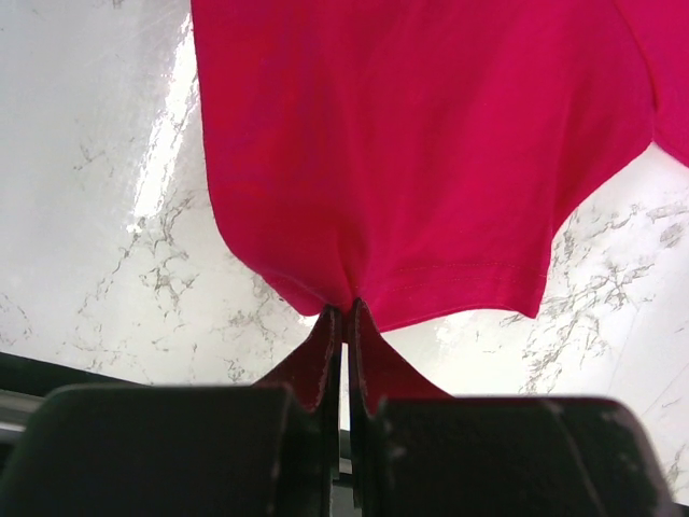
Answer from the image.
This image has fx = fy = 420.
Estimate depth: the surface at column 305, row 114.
~152 millimetres
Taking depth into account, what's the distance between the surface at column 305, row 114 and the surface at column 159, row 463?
~139 millimetres
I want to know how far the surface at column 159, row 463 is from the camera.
~30 millimetres
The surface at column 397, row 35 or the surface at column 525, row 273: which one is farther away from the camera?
the surface at column 525, row 273
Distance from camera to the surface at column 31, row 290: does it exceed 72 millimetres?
yes
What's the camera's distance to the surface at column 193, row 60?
~145 millimetres
